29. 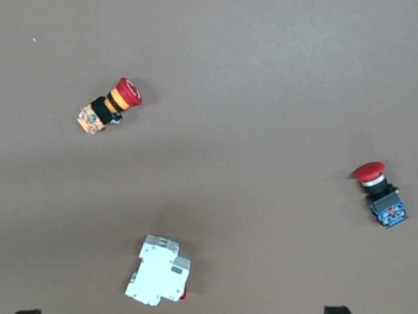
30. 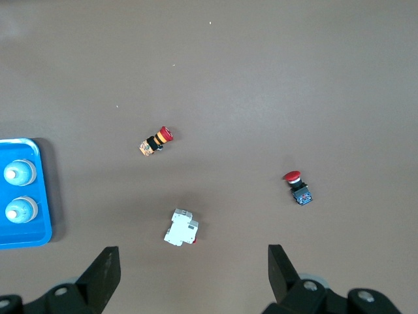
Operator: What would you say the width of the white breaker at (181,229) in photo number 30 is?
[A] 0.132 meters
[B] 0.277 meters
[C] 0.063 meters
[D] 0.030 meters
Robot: [C]
